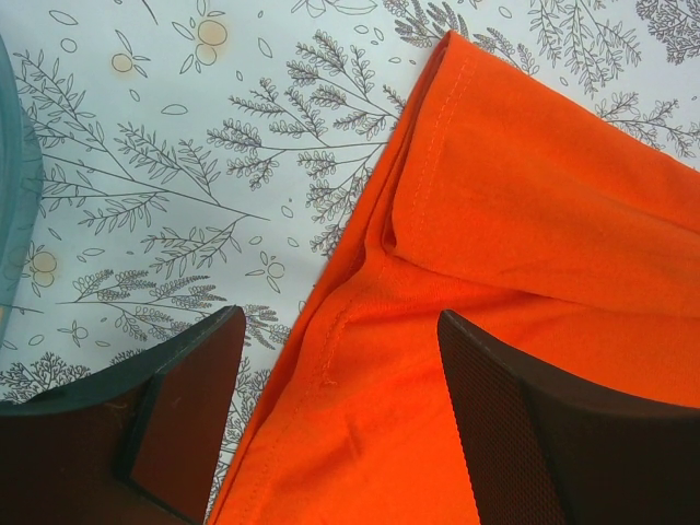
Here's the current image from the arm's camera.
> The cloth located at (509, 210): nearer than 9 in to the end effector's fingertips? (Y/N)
Y
